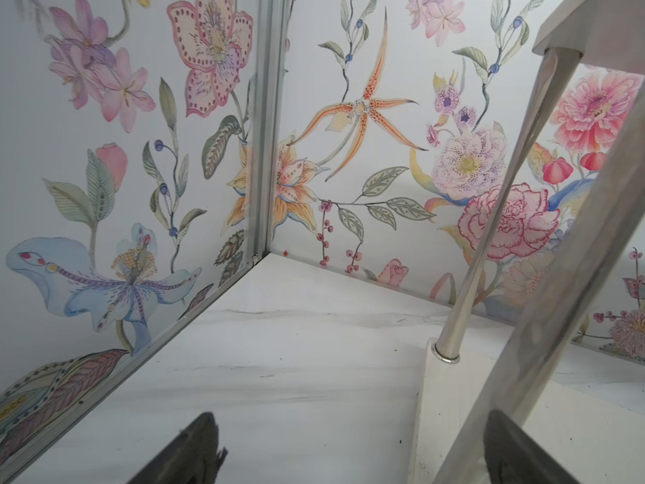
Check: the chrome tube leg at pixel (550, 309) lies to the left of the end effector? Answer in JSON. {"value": false}
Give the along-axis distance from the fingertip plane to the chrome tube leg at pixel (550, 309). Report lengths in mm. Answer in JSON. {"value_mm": 32}
